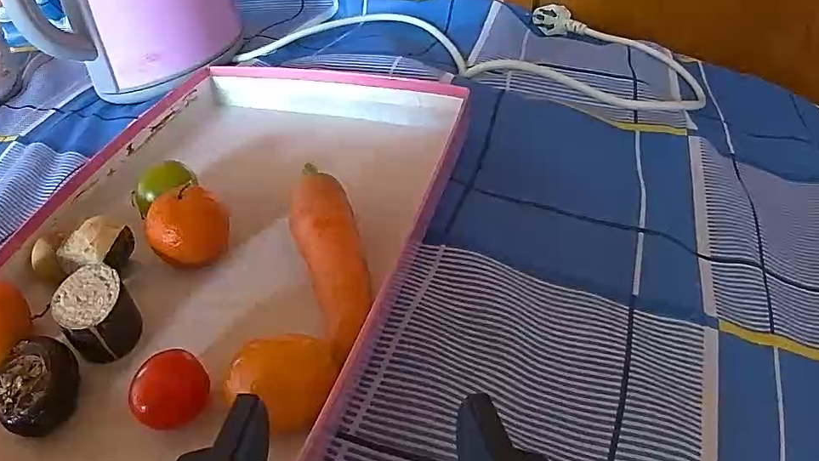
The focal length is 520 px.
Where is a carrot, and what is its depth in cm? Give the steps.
Position in the image: (322, 223)
Edges: (308, 268), (362, 250)
Span in pixels = √((362 − 308)² + (268 − 250)²) = 57 px
True span ≈ 2.3 cm
Depth = focal length × true span / span in pixels = 520 × 2.3 / 57 = 21.0 cm
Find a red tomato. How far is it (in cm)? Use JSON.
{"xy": [171, 388], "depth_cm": 17.2}
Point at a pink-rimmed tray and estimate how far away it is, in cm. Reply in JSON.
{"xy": [247, 127], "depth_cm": 32.7}
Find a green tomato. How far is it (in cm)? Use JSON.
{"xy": [162, 177], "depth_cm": 24.3}
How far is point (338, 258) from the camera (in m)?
0.206
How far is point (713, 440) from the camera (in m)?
0.161
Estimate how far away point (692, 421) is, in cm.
16.8
